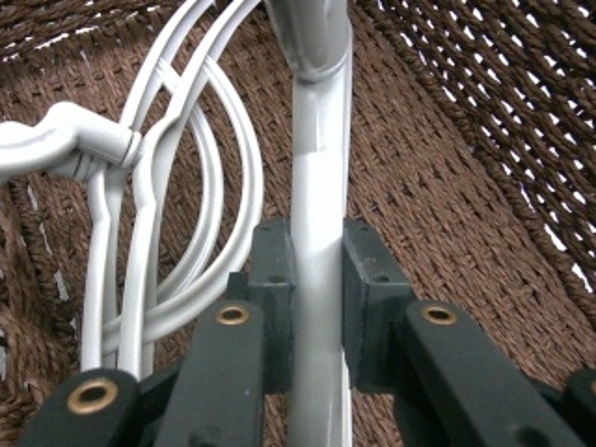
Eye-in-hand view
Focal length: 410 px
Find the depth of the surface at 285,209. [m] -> 0.219 meters
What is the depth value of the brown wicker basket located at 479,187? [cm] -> 23.4 centimeters
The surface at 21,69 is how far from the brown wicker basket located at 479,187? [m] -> 0.278 meters
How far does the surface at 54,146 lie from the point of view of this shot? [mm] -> 118 millimeters
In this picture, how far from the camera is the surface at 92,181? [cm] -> 13.3 centimeters
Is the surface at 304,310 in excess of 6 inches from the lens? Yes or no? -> no
